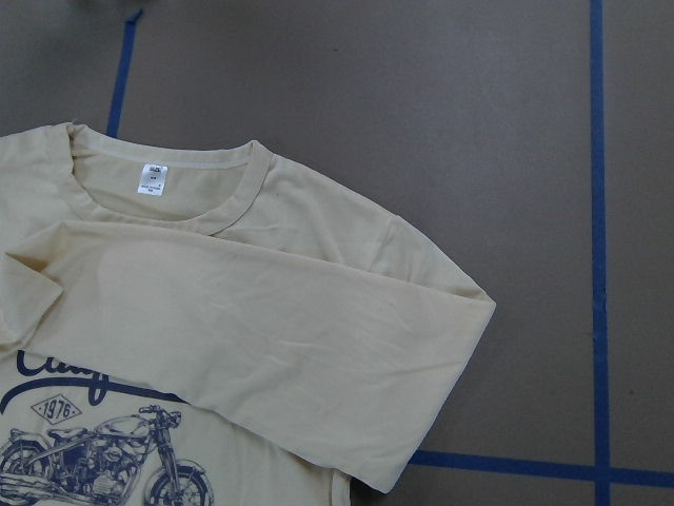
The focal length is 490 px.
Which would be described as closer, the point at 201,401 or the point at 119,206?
the point at 201,401

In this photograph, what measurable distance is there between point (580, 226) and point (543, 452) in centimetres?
16.8

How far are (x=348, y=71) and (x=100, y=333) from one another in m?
0.292

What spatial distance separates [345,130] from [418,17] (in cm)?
11.9

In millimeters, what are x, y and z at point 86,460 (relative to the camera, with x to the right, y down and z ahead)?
(-187, 155, 361)

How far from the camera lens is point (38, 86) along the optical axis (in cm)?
43.2

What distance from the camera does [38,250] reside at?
38.6 cm

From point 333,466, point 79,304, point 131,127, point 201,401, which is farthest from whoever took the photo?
point 131,127

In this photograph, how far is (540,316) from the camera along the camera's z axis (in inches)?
14.16

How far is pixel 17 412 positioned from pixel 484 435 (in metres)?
0.351

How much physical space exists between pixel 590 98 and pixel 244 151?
11.15 inches

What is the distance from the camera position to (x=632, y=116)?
0.385 m

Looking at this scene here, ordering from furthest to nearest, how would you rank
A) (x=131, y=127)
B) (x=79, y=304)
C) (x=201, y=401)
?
(x=131, y=127) > (x=79, y=304) > (x=201, y=401)

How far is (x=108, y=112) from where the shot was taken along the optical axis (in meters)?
0.422

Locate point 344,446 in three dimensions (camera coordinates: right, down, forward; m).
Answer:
(0.005, 0.135, 0.337)

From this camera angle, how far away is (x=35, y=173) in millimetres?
410

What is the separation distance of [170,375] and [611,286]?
1.103ft

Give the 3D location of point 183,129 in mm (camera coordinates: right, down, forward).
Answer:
(-131, -104, 413)

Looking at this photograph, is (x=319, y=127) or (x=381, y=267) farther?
(x=319, y=127)

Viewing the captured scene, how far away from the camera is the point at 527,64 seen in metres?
0.401

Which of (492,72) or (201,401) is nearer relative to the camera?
(201,401)

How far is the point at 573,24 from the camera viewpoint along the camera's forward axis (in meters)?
0.405

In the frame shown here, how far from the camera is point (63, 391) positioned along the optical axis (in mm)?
372
